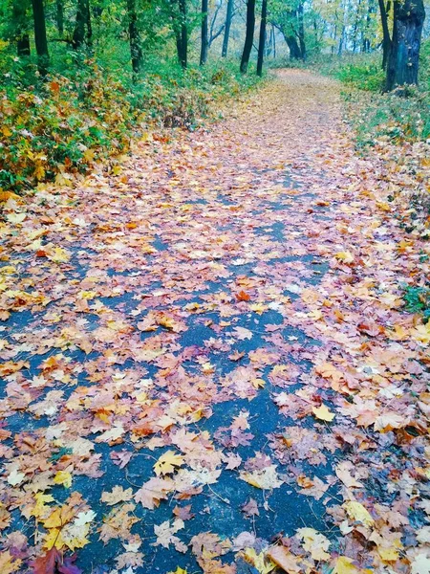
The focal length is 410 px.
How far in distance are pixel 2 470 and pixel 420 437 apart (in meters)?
2.63

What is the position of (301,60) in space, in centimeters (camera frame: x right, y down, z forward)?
(854, -2233, 4084)

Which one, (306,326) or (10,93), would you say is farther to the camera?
(10,93)

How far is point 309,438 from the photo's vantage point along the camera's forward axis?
2.72 meters

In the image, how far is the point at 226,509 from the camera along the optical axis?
2330 mm

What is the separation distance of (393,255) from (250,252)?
66.1 inches

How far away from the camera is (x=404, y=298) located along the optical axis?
4.06 m

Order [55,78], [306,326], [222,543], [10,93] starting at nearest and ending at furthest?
1. [222,543]
2. [306,326]
3. [10,93]
4. [55,78]

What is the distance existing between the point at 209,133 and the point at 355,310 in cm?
901

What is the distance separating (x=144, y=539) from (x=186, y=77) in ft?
52.8

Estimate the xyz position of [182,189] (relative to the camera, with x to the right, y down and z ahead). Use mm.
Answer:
(-581, -1760, 7504)

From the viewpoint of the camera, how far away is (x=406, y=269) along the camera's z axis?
455 centimetres

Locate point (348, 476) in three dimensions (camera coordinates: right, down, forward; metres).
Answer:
(0.80, 1.13, 2.47)

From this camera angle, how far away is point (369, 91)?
58.3 feet

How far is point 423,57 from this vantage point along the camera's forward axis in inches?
793

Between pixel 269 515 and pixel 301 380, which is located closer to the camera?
pixel 269 515

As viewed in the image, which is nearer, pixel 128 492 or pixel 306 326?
pixel 128 492

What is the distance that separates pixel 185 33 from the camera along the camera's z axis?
57.4 ft

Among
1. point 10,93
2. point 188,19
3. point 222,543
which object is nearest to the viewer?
point 222,543

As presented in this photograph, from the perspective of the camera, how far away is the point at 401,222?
561 centimetres

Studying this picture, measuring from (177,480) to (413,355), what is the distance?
2.12 m

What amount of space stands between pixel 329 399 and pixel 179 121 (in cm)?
1009

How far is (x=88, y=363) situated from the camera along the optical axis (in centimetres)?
337
